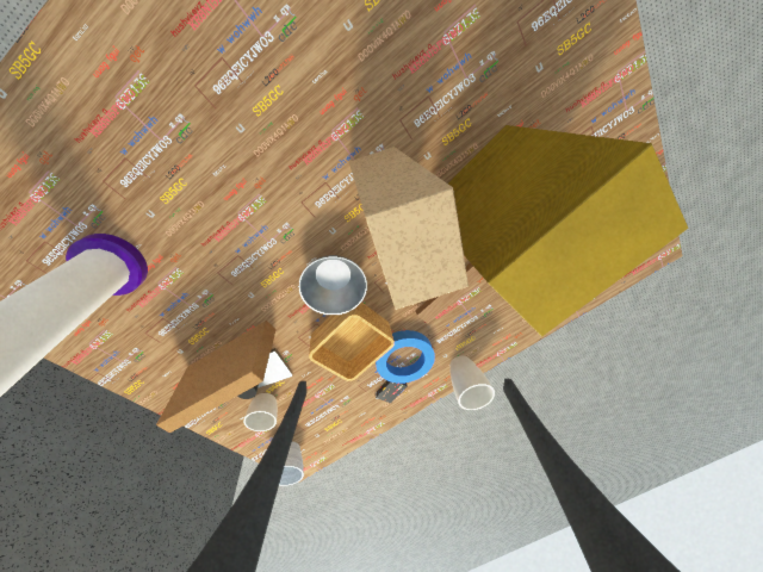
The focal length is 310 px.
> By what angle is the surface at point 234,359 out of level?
Roughly 90°
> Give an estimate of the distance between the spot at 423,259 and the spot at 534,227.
Roughly 110 millimeters
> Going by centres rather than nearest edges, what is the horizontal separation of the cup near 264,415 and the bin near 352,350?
Roughly 240 millimeters
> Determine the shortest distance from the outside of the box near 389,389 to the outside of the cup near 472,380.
Roughly 91 millimeters
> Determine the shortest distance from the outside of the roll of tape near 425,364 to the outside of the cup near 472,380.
Roughly 44 millimeters
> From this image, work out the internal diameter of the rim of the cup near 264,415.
Roughly 54 millimeters
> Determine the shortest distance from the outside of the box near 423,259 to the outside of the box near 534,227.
Roughly 23 millimeters
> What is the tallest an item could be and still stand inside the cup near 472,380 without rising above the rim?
Roughly 85 millimeters
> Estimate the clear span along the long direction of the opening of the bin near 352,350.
Roughly 110 millimeters
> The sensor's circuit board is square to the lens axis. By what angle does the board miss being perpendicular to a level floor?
Roughly 59°
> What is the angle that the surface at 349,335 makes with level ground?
Roughly 0°
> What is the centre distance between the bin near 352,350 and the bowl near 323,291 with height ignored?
Roughly 124 millimeters
